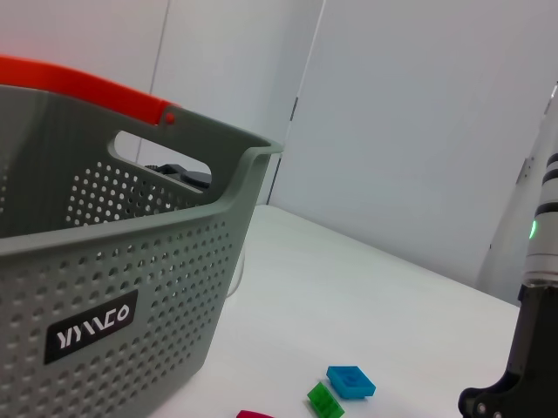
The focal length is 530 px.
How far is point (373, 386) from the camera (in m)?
0.463
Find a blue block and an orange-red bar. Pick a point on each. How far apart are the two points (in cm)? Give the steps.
Blue block: at (351, 383), depth: about 46.0 cm
Orange-red bar: at (18, 71), depth: about 45.8 cm
Gap across the image: about 39.1 cm
Depth gap = 46.0 - 45.8 = 0.2 cm
Distance = sqrt(gap across the image^2 + depth gap^2) = sqrt(39.1^2 + 0.2^2) = 39.1 cm
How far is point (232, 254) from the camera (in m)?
0.386
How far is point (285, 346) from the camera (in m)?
0.515
